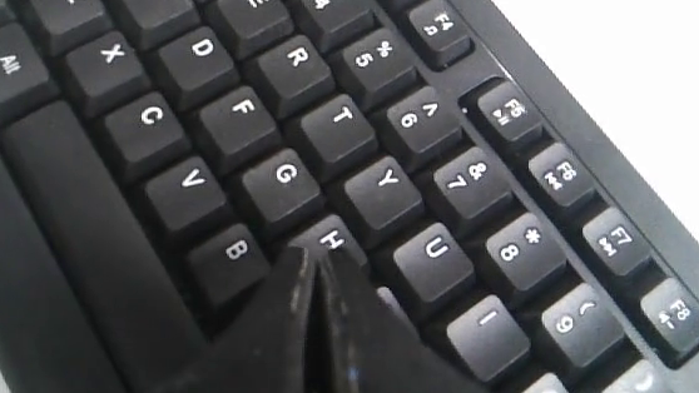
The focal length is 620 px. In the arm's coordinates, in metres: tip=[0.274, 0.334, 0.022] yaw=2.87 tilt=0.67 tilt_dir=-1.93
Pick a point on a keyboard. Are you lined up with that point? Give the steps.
Keyboard: pixel (178, 78)
Spot straight below the gripper: (310, 328)
Gap right in the picture ≈ -0.031 m
Gap up in the picture ≈ 0.057 m
Picture right, in the arm's axes = (cos(yaw), sin(yaw)) = (cos(2.87), sin(2.87)) = (-0.963, 0.268)
Picture up, in the arm's axes = (-sin(yaw), cos(yaw)) = (-0.268, -0.963)
Move = gap right · picture right + gap up · picture up = -0.031 · (-0.963, 0.268) + 0.057 · (-0.268, -0.963) = (0.015, -0.063) m
New position = tip + move = (0.274, 0.334) + (0.015, -0.063) = (0.289, 0.271) m
Distance to move = √(0.015² + (-0.063)²) = 0.065 m
Lined up (within 0.02 m)? 0.065 ≥ 0.02, so no
